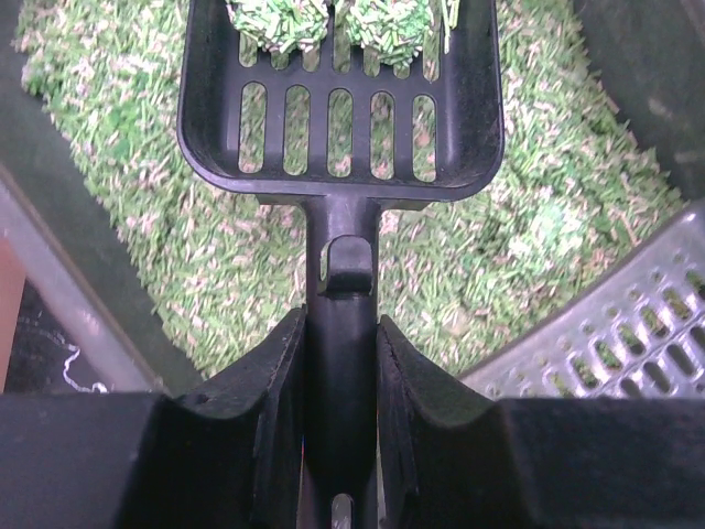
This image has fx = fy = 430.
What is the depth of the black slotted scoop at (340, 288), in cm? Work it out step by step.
Physical size ≈ 14.0 cm
Endpoints: (340, 72), (340, 493)
Size in the image = 493 - 72 = 421 px
Depth = focal length × physical size / size in the image = 430 × 14.0 / 421 = 14.3 cm
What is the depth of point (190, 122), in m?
0.130
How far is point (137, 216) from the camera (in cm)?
20.1
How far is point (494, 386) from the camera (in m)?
0.156
